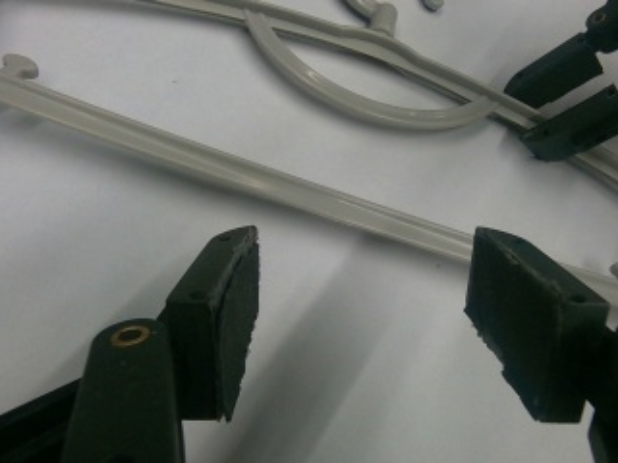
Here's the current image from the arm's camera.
Relative to the camera, the spot at pixel 408,342 sits at a depth of 14.1 centimetres.
Relative to the camera, the straight bar at pixel 211,168 sits at a depth of 14.9 centimetres.
Relative to the camera, the spot at pixel 421,413 sits at a depth of 13.1 centimetres.
Relative to the camera, the spot at pixel 574,62 sits at a depth of 18.6 centimetres.
Relative to the camera, the spot at pixel 151,232 sits at a depth of 14.2 centimetres.
Relative to the camera, the spot at pixel 369,166 sits at a depth of 17.4 centimetres.
The spot at pixel 421,413 and the straight bar at pixel 211,168 sit about 10.8 centimetres from each other.
The straight-line distance between the spot at pixel 379,29 and the spot at pixel 151,232 is 15.2 centimetres.
